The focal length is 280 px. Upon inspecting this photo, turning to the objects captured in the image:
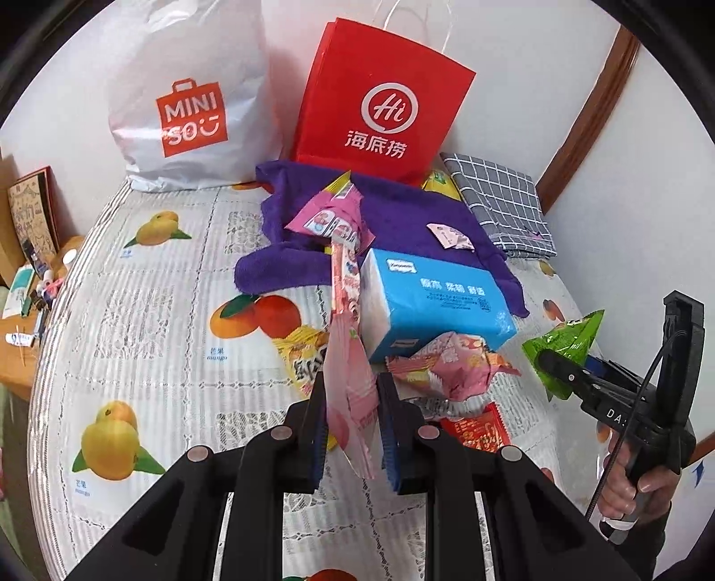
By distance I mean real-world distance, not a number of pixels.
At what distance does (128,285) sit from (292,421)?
0.24 meters

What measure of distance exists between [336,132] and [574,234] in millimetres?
684

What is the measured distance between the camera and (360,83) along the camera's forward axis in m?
0.27

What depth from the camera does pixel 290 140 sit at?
41.7 cm

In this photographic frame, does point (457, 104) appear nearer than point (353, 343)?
No

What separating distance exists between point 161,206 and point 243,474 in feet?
1.19

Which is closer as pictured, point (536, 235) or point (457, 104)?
point (457, 104)

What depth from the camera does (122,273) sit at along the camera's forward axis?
0.21 m

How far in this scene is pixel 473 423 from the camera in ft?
0.67

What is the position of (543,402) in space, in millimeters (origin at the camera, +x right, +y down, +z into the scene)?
(240, 115, 271)

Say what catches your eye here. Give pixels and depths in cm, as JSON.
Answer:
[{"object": "blue tissue pack", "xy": [431, 300], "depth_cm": 22.5}, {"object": "pink peach packet", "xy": [351, 380], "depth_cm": 10.1}]

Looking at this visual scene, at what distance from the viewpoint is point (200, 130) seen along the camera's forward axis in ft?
0.81

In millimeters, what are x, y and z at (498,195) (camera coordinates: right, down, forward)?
(327, -258, 511)

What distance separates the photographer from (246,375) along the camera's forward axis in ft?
0.66

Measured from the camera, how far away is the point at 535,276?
18.40 inches

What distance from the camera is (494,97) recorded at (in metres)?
0.39

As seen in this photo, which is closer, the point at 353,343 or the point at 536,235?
the point at 353,343

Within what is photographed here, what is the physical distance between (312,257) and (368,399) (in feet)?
0.58
